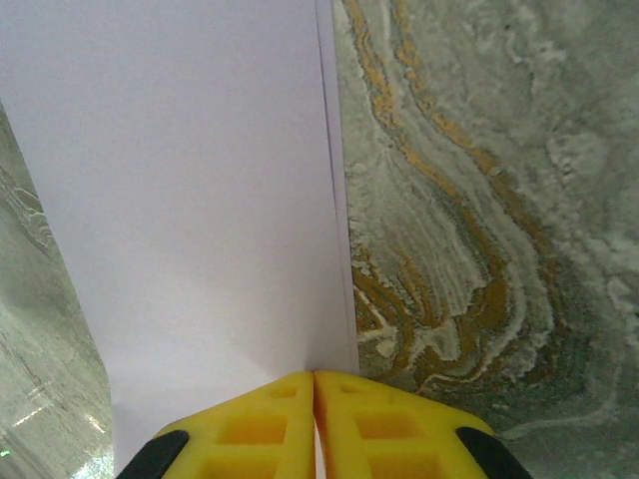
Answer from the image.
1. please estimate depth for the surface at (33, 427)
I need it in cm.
21.0 cm.
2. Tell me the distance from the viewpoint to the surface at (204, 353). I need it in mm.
108 mm.
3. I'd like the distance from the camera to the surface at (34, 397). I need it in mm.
191 mm.
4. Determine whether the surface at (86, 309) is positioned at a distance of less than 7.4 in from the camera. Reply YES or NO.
YES.
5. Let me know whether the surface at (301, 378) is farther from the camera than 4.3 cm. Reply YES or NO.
YES.
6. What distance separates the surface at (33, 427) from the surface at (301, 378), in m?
0.210 m.
